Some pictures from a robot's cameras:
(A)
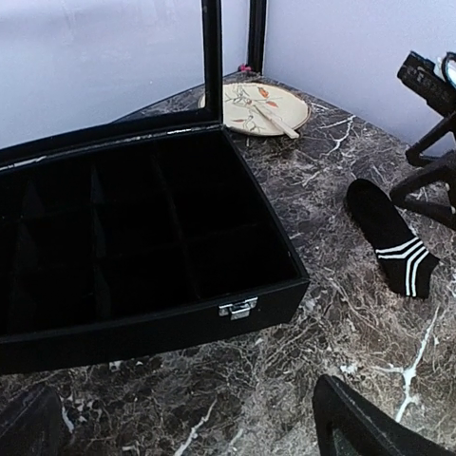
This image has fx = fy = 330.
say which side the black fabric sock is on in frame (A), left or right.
right

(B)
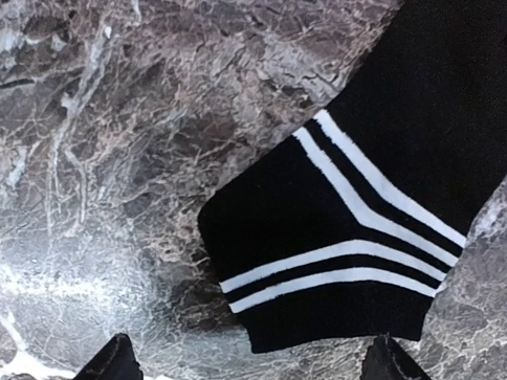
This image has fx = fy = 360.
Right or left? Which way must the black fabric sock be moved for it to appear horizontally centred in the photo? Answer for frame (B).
left

